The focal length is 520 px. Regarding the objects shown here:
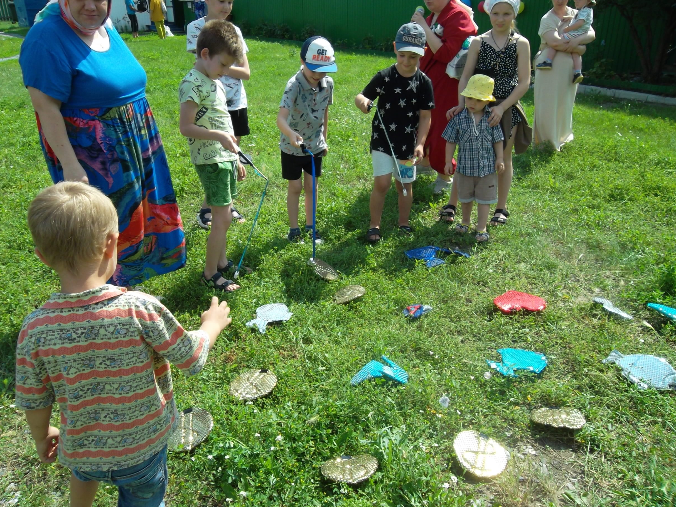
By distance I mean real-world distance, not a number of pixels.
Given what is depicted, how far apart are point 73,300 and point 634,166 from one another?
20.0 ft

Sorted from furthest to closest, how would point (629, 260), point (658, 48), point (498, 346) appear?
point (658, 48)
point (629, 260)
point (498, 346)

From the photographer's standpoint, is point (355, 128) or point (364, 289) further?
point (355, 128)

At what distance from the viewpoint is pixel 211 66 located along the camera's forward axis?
3.34 meters

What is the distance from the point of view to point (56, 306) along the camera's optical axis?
5.06 feet

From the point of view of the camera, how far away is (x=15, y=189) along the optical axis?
5420 mm

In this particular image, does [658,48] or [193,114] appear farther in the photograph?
[658,48]

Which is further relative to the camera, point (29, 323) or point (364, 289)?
point (364, 289)

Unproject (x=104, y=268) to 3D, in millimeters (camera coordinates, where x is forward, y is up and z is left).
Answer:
(1638, -49, 737)

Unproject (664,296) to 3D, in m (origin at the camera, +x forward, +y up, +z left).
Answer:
(3.57, -0.30, -2.25)

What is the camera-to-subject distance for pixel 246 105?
4852mm

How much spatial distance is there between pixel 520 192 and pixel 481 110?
140 centimetres

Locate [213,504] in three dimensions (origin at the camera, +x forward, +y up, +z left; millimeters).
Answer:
(2295, -1109, 551)

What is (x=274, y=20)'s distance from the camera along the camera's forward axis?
69.7 ft

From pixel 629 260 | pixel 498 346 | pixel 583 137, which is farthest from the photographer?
pixel 583 137

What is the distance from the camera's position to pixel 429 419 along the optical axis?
8.72ft

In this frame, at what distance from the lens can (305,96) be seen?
13.2ft

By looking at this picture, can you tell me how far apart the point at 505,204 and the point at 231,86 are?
272 cm

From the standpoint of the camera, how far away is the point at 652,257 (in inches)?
158

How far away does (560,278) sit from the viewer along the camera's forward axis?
12.8ft

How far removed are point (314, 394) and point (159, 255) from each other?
1.38 metres

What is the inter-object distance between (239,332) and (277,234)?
4.67ft

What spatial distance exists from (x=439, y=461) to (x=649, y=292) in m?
2.15
